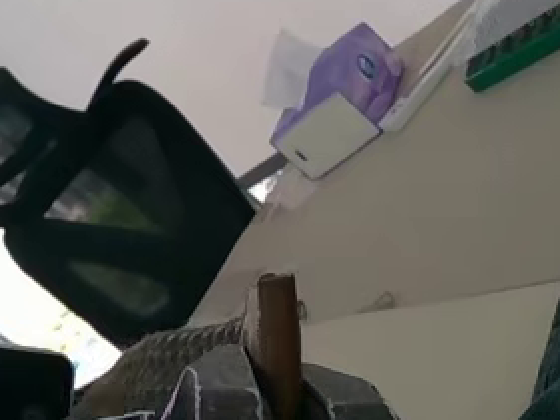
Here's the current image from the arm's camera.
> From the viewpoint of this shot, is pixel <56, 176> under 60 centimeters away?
nope
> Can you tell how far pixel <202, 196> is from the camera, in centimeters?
Maybe 107.7 centimeters.
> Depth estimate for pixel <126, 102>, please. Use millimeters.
Its depth is about 1036 millimeters.
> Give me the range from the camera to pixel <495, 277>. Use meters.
Roughly 0.415 meters.
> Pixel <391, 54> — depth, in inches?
Somewhere near 31.3 inches.
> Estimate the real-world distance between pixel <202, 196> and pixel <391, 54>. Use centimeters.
Somewhere around 37.9 centimeters.
